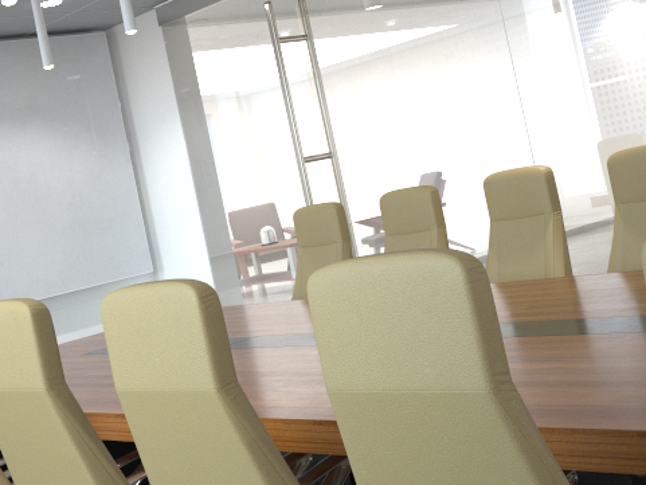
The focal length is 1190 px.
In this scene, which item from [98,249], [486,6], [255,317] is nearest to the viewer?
[255,317]

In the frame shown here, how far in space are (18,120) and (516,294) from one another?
7.03 metres

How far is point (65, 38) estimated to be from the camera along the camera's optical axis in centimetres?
1151

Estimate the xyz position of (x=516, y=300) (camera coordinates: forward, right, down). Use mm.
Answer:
(5133, 814, 239)

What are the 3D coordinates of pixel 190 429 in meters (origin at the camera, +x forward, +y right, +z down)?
(2.88, -0.32, 0.45)

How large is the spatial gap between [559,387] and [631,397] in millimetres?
293

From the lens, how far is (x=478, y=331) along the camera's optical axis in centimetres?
214

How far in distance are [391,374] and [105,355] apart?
4058mm

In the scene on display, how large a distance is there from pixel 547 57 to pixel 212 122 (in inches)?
150

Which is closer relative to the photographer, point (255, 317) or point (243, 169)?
point (255, 317)

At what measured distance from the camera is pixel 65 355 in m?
6.54

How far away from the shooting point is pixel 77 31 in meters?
11.8

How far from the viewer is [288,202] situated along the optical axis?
34.3ft

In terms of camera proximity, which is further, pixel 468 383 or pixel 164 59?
pixel 164 59

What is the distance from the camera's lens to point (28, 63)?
11.2 meters

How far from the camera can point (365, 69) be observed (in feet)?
31.0

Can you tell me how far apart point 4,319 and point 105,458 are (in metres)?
0.50

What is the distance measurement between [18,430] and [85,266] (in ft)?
26.3

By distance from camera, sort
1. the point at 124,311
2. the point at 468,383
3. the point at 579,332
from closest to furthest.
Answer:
the point at 468,383 → the point at 124,311 → the point at 579,332

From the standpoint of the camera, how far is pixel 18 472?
3.70 meters

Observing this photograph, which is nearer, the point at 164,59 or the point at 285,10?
the point at 285,10

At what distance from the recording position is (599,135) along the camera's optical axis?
8034mm

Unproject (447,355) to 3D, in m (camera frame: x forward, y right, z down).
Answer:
(2.19, 0.22, 0.20)
